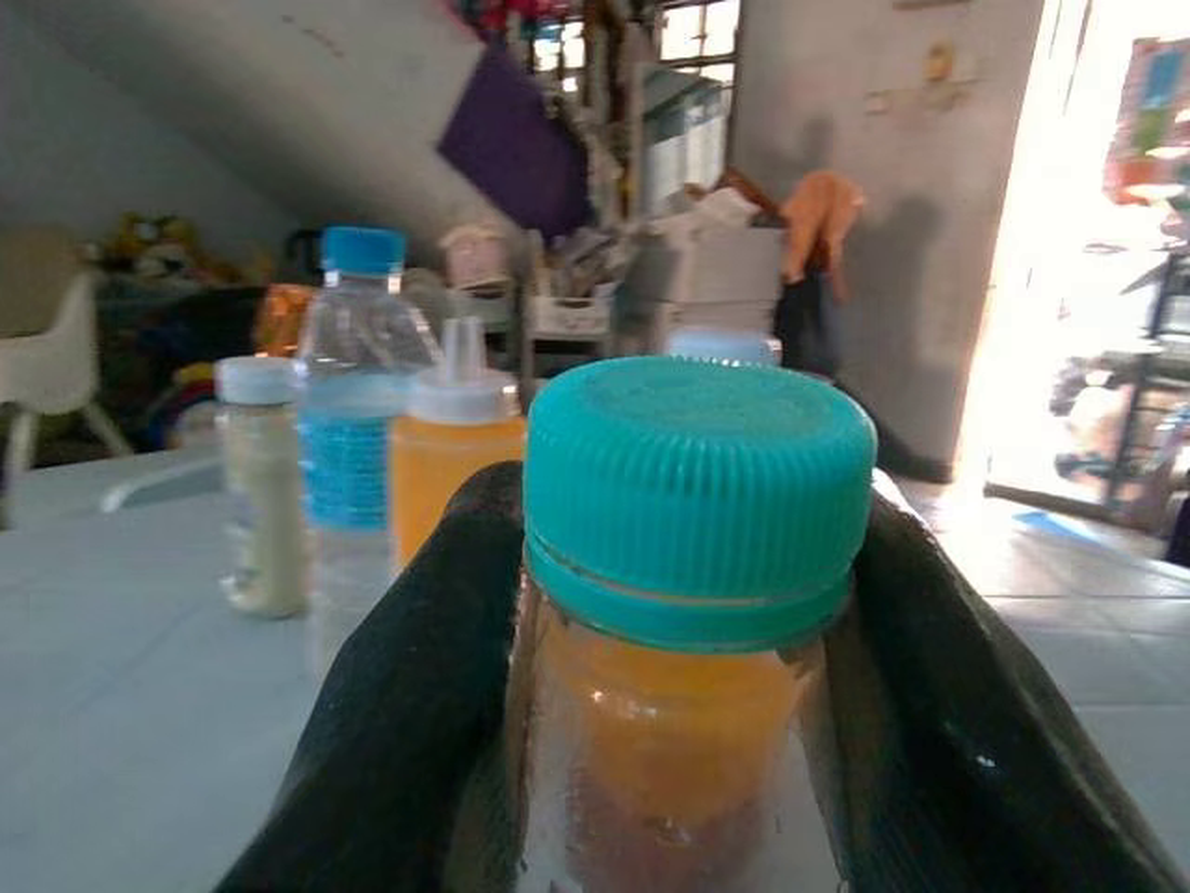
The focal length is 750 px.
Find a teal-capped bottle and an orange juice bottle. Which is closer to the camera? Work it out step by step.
Teal-capped bottle: at (700, 492), depth ≈ 5.7 cm
Orange juice bottle: at (460, 426), depth ≈ 25.3 cm
Comparison: 5.7 < 25.3
Closer to the camera: teal-capped bottle
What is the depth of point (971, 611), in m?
0.064
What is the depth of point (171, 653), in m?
0.385
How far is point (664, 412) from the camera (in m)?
0.064
